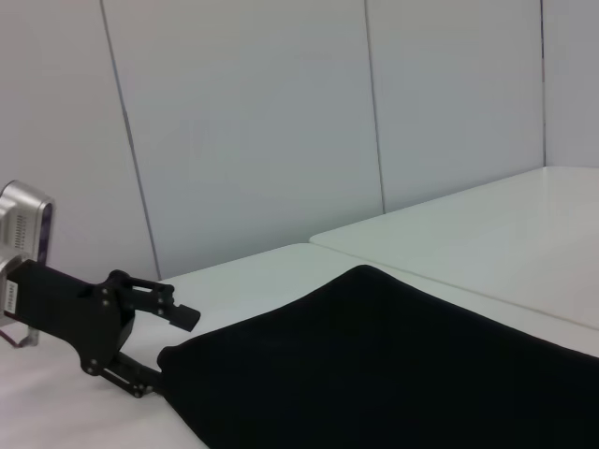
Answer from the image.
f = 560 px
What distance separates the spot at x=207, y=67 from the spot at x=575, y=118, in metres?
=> ~0.701 m
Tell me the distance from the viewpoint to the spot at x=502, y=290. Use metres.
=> ~0.574 m
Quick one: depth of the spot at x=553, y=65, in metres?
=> ~1.079 m
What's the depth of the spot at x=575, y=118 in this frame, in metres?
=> ~1.073 m
